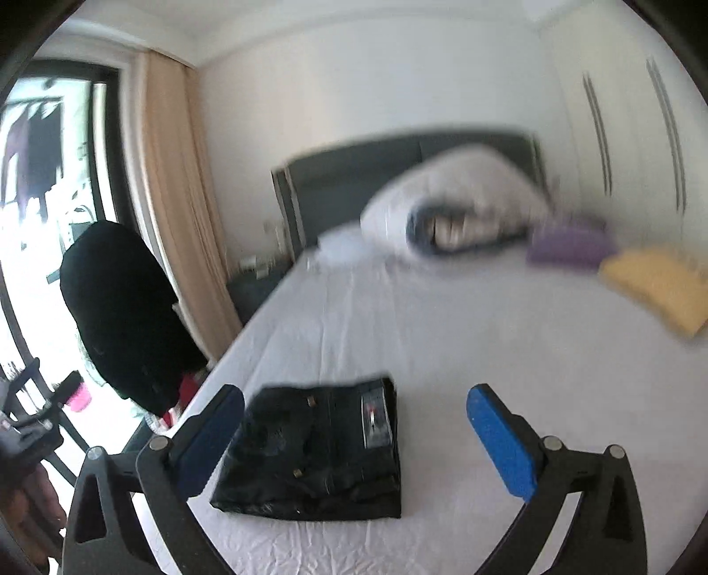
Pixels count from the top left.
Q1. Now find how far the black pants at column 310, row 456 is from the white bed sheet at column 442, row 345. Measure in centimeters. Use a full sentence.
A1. The direct distance between the white bed sheet at column 442, row 345 and the black pants at column 310, row 456 works out to 35.7 centimeters.

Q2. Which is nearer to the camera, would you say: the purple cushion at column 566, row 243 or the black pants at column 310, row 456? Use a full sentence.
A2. Of the purple cushion at column 566, row 243 and the black pants at column 310, row 456, the camera is closer to the black pants.

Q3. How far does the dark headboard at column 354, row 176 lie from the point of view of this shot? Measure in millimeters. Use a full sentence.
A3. From where the picture was taken, the dark headboard at column 354, row 176 is about 1891 millimeters away.

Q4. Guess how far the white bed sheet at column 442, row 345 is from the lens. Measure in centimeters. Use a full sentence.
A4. Relative to the camera, the white bed sheet at column 442, row 345 sits at a depth of 54.9 centimeters.

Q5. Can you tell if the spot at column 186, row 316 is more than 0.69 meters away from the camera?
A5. Yes

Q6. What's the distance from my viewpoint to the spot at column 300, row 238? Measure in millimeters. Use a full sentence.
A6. The spot at column 300, row 238 lies at roughly 2052 millimeters from the camera.

